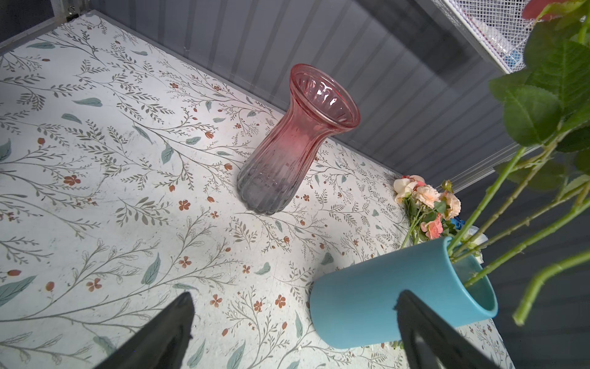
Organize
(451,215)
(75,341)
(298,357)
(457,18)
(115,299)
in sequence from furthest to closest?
(451,215) > (457,18) > (298,357) > (115,299) > (75,341)

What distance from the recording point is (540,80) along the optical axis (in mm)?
173

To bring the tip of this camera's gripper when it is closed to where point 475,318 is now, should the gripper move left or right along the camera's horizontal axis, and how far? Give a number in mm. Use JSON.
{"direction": "right", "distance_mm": 155}

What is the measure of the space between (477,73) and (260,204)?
2.041 feet

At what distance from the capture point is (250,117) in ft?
1.598

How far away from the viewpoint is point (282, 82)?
0.552 meters

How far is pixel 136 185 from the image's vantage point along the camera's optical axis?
0.946ft

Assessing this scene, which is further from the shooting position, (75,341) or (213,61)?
(213,61)

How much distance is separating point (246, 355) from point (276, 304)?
0.221 feet

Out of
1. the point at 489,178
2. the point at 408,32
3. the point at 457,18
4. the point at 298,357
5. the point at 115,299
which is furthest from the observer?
the point at 489,178

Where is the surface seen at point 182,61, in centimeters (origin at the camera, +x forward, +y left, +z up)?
(46.9, 25.6, 26.0)

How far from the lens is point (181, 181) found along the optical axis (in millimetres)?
324

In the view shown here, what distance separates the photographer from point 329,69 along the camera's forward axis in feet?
1.719

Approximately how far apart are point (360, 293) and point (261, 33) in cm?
52.2

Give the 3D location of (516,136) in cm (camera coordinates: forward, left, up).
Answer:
(18.3, -19.7, 3.9)

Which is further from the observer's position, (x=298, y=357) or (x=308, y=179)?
(x=308, y=179)

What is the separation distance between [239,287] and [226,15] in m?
0.511

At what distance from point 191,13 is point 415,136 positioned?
0.681 metres

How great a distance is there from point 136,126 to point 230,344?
334 millimetres

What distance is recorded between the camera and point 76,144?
27.7 cm

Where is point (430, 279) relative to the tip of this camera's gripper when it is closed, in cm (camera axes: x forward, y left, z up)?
(9.5, -12.5, -3.2)

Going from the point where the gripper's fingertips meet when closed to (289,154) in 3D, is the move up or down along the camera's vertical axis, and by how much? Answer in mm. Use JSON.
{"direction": "up", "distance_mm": 87}

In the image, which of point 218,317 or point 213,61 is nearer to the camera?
point 218,317

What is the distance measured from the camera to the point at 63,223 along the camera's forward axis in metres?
0.231

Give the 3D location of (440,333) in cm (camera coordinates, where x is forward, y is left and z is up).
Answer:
(6.9, -4.9, -4.7)

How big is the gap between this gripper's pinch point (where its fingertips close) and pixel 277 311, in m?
0.236

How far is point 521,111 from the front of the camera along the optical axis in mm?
176
